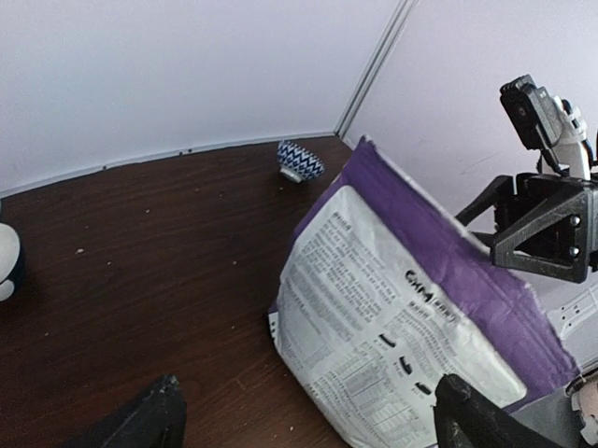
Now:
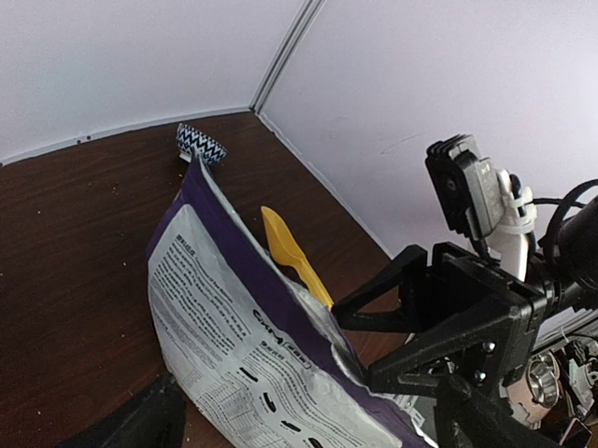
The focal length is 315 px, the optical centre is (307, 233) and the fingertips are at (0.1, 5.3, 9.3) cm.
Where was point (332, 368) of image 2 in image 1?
[477, 312]
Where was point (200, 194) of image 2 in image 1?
[364, 171]
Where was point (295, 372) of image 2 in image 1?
[438, 328]
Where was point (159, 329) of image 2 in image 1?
[290, 310]
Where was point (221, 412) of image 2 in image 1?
[343, 390]
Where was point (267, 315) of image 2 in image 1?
[424, 271]
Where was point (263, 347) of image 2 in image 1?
[410, 308]
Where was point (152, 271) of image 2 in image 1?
[300, 248]
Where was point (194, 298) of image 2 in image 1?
[346, 268]
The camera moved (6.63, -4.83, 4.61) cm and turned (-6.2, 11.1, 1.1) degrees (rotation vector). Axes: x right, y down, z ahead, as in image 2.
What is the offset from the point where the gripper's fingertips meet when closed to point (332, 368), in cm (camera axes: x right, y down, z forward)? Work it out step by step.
In image 1: (477, 312)
Lens distortion: noticeable, but triangulation still works here
Without the rotation = (477, 312) rotated by (6.2, -11.1, -1.1) degrees = (403, 269)
Shift in y = 269 - 368 = -99 px
Pixels from centre = 269 - 233 = 36 px
Depth = (focal length × move down - pixels from centre × move ahead) / shift = (315 × (-4.83) - 36 × 4.61) / (-99) = (-1521.45 - 165.96) / (-99) = -1687.41 / (-99) = 17.0 cm
Right of the camera ≈ 1.5 cm
Down from the camera ≈ 7.8 cm
From the fingertips = (right, down, depth) - fingertips = (1.5, 7.8, 17.0) - (0.1, 5.3, 9.3) = (1.4, 2.5, 7.7) cm
Is that point where the fingertips would close? no
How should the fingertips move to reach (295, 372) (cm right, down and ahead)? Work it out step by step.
In image 1: (438, 328)
Lens distortion: noticeable, but triangulation still works here
Without the rotation = (438, 328) rotated by (6.2, -11.1, -1.1) degrees = (370, 286)
Shift in y = 286 - 372 = -86 px
Pixels from centre = 286 - 233 = 53 px
Depth = (focal length × move down - pixels from centre × move ahead) / shift = (315 × (-4.83) - 53 × 4.61) / (-86) = (-1521.45 - 244.33) / (-86) = -1765.78 / (-86) = 20.5 cm
Right of the camera ≈ -0.8 cm
Down from the camera ≈ 9.7 cm
From the fingertips = (right, down, depth) - fingertips = (-0.8, 9.7, 20.5) - (0.1, 5.3, 9.3) = (-0.9, 4.4, 11.2) cm
Is that point where the fingertips would close? no
